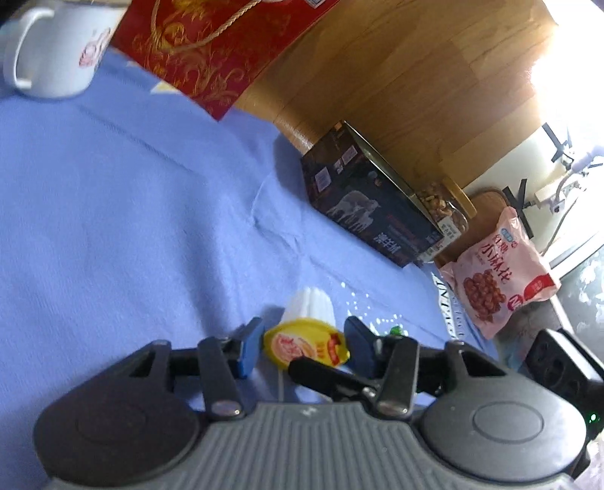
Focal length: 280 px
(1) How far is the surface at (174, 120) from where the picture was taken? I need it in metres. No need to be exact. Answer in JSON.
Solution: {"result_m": 0.21}
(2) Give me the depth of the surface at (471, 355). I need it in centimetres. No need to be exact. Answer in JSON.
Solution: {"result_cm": 8}
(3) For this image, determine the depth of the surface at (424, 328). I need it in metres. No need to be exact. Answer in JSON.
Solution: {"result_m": 0.34}
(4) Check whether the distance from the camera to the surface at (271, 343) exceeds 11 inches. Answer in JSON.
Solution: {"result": false}
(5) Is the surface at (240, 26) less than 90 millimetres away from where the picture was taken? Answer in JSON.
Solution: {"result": false}
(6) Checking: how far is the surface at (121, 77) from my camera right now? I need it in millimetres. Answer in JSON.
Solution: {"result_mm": 183}
